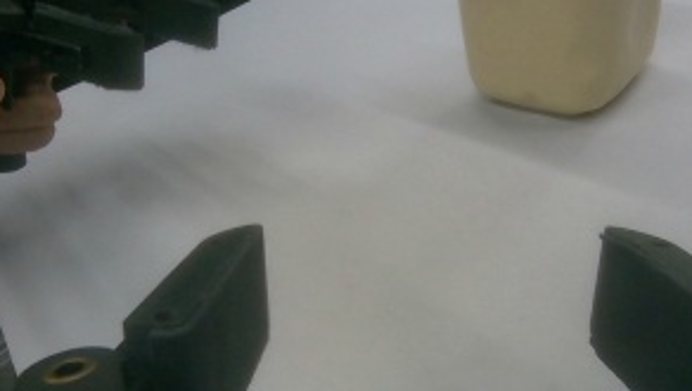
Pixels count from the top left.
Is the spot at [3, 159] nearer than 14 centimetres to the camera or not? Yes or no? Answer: No
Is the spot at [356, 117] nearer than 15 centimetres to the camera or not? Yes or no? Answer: No
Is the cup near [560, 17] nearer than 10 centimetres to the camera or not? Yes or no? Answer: No
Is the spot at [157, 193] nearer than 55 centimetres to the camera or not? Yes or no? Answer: Yes
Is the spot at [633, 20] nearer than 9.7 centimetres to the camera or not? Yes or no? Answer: No
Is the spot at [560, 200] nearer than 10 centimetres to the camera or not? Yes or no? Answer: No
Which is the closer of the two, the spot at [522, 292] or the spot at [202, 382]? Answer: The spot at [202, 382]
